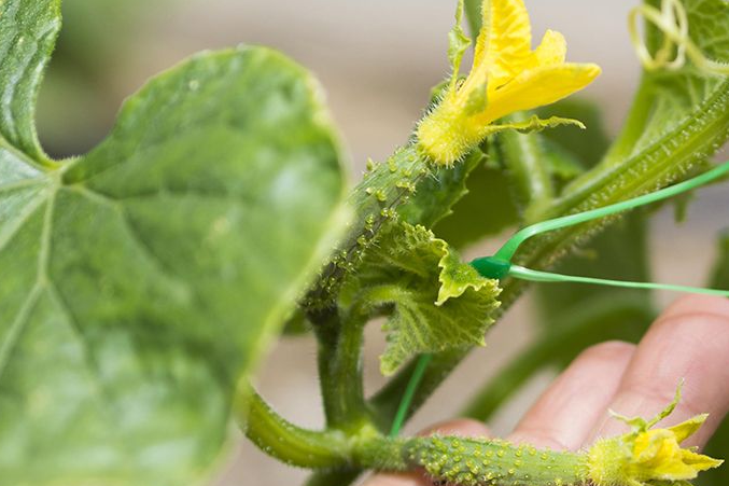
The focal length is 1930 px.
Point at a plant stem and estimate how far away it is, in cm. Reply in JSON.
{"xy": [577, 196], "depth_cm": 43.0}
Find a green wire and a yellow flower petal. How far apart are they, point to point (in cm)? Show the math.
Green wire: pixel (613, 209), depth ~ 41.9 cm
Yellow flower petal: pixel (499, 79), depth ~ 39.3 cm
Offset across the image ~ 3.4 cm
Depth offset = 41.9 - 39.3 = 2.6 cm
Straight-line distance = sqrt(offset across the image**2 + depth offset**2) = sqrt(3.4**2 + 2.6**2) = 4.3 cm
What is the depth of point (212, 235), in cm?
33.6
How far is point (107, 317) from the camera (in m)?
0.340
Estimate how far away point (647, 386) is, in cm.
45.7
